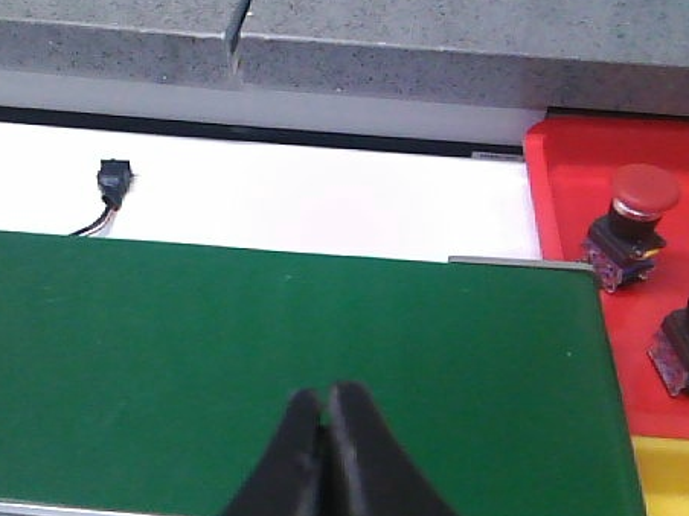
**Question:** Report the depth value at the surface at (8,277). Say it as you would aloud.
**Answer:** Fifteen inches

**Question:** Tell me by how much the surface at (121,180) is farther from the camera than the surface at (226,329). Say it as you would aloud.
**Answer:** Six inches

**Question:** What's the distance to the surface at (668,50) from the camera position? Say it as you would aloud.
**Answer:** Twenty inches

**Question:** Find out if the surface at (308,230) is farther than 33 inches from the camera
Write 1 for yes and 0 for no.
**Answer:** 0

